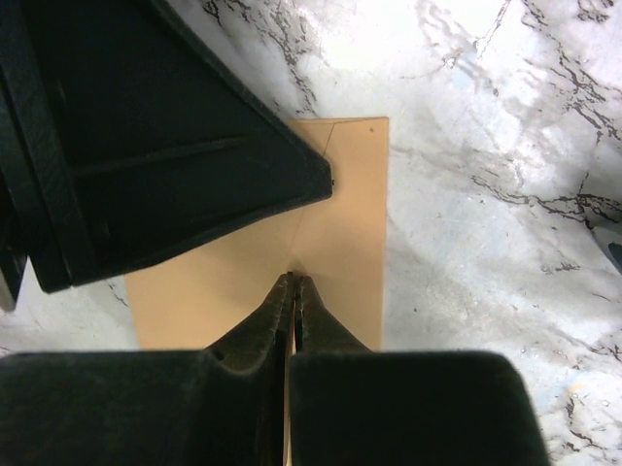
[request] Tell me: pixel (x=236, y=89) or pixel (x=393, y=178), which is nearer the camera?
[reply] pixel (x=236, y=89)
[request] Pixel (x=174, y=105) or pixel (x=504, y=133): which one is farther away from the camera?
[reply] pixel (x=504, y=133)
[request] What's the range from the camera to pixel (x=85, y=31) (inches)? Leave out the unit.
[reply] 3
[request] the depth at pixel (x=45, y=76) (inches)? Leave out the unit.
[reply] 3
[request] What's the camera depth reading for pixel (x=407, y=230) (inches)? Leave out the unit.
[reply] 6
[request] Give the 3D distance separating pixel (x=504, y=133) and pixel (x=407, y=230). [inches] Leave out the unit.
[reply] 2
